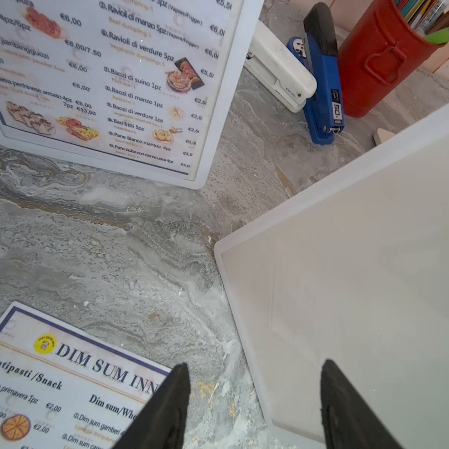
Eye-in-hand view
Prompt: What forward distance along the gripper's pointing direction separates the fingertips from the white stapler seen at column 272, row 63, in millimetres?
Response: I'd say 278 millimetres.

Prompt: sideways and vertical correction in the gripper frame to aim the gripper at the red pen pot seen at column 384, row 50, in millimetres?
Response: The sideways and vertical offset from the gripper's axis to the red pen pot seen at column 384, row 50 is 144 millimetres to the right and 128 millimetres up.

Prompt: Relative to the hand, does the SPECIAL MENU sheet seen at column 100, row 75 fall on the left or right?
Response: Confirmed: left.

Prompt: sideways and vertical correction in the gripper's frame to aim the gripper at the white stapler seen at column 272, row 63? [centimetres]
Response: You'd move 2.1 centimetres to the right and 11.8 centimetres up.

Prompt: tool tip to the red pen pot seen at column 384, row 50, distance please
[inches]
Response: The gap is 13.1 inches.

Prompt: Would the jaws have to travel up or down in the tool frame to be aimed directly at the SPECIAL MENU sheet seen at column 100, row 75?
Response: It's up.

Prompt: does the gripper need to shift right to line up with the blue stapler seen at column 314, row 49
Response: yes

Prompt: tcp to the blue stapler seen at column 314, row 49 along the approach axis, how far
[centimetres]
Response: Roughly 30.4 centimetres ahead of the tips.

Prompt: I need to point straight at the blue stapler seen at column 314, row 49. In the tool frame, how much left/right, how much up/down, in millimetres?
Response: To center the blue stapler seen at column 314, row 49 on the tool axis, the gripper moves 73 millimetres to the right and 133 millimetres up.

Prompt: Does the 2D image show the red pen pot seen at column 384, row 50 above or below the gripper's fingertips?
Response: The red pen pot seen at column 384, row 50 appears above the gripper's fingertips in the 2D image.

